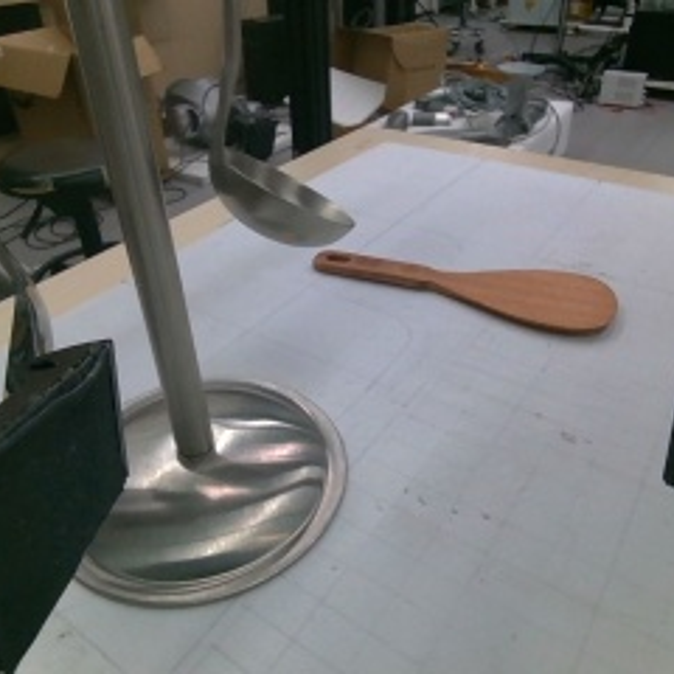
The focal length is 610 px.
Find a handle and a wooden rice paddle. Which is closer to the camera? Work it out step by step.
Handle: pixel (352, 265), depth ≈ 46.9 cm
Wooden rice paddle: pixel (554, 301), depth ≈ 42.1 cm
Comparison: 42.1 < 46.9
Closer to the camera: wooden rice paddle
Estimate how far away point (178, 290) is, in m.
0.249
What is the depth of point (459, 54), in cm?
397.7
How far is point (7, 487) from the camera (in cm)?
6.2
